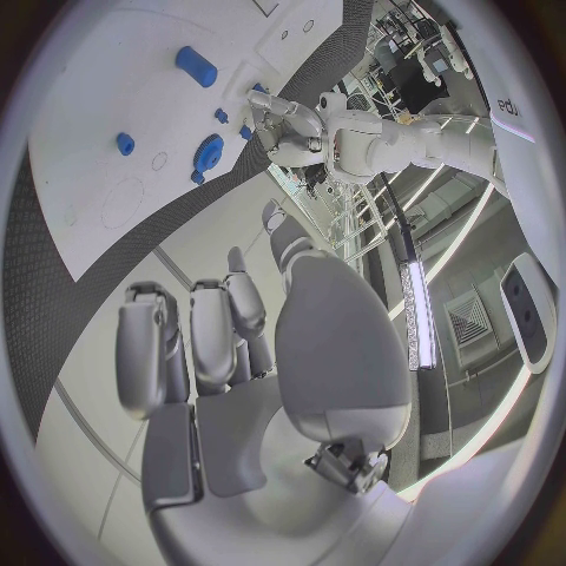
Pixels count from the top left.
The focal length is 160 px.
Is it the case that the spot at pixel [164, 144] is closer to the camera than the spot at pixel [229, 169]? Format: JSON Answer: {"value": true}
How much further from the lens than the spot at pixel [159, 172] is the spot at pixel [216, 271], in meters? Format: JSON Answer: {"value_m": 1.005}
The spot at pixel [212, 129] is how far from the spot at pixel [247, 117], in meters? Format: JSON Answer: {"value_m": 0.090}
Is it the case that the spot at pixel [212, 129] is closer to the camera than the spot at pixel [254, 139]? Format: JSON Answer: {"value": true}
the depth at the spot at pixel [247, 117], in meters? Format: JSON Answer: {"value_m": 0.245}
